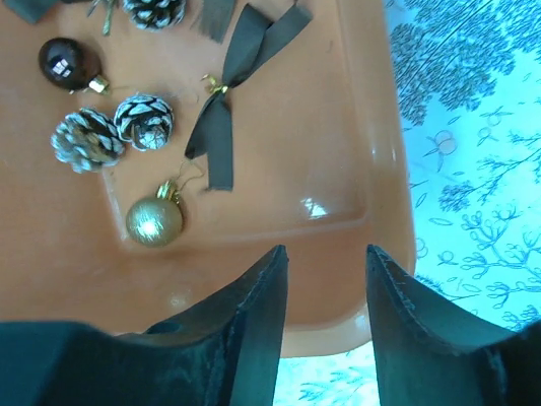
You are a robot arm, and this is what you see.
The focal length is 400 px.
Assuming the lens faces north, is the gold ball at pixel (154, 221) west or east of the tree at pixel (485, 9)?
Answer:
west
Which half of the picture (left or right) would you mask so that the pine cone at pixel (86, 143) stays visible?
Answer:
right
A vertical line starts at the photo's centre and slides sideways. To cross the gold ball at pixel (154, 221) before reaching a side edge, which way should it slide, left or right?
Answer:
left
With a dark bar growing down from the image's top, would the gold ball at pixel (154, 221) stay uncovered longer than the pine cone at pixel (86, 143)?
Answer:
yes
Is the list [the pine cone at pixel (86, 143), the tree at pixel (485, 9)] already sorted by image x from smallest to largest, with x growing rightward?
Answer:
yes
